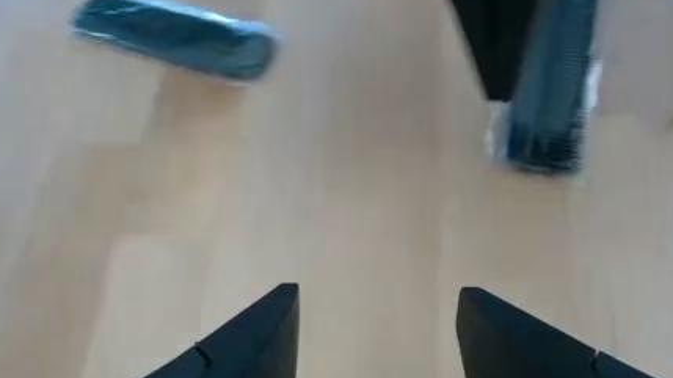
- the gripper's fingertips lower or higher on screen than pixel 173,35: lower
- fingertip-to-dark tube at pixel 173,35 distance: 21.5 cm
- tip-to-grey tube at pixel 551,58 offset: 8.4 cm right / 4.6 cm up / 13.2 cm forward
